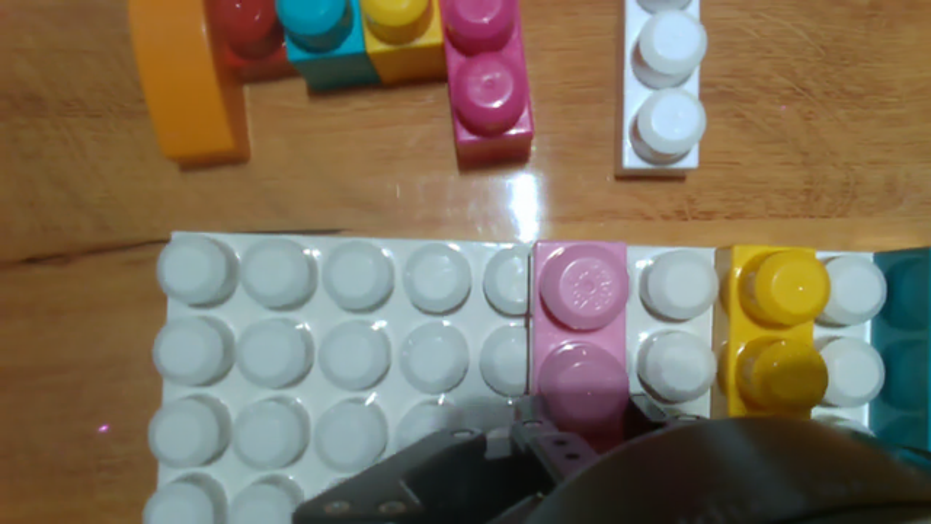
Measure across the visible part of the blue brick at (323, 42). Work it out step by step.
Physical span ≈ 3.0 cm
Endpoints: (288, 51), (362, 34)
Apparent span = sqrt((362 - 288)^2 + (51 - 34)^2) = 76 px
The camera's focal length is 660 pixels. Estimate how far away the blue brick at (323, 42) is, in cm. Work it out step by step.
Distance = focal length * physical span / apparent span = 660 * 3.0 / 76 = 26.1 cm
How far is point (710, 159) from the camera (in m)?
0.292
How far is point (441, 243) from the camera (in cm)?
26.2
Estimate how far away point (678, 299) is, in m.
0.255
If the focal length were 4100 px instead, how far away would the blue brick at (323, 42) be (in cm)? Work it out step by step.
Distance = focal length * physical span / apparent span = 4100 * 3.0 / 76 = 161.8 cm
